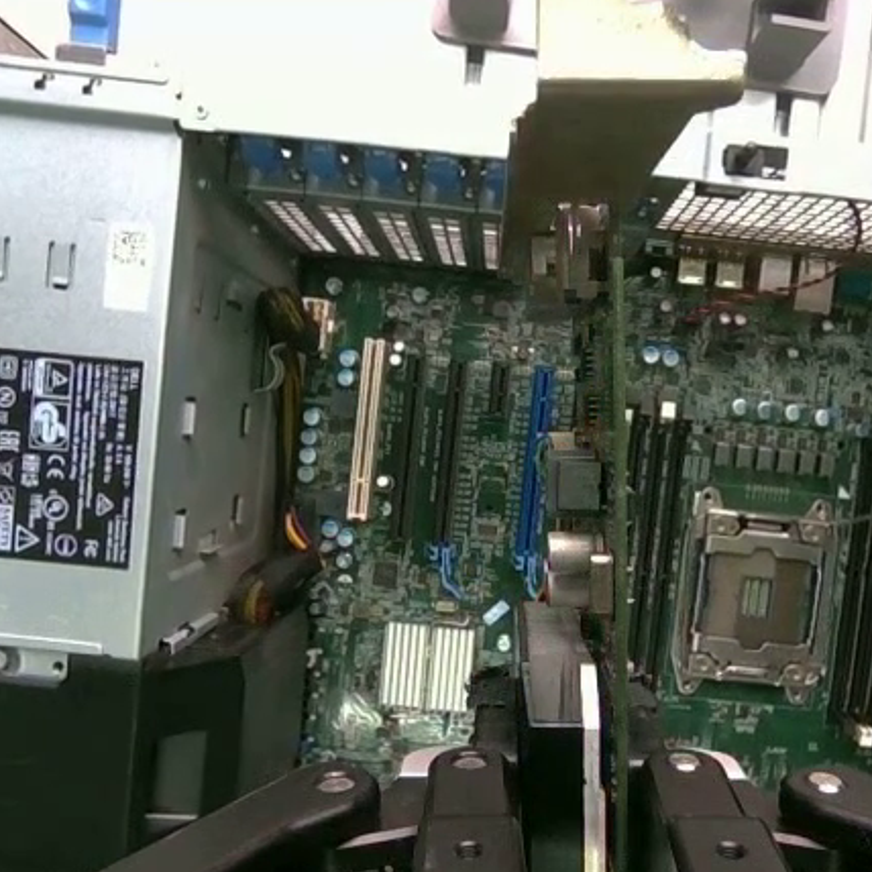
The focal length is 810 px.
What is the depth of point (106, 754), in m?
0.248
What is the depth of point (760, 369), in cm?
39.2
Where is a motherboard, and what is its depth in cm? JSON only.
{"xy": [789, 437], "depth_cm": 39.3}
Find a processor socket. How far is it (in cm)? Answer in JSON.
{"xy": [756, 569], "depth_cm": 39.3}
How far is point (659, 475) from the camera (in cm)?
39.1
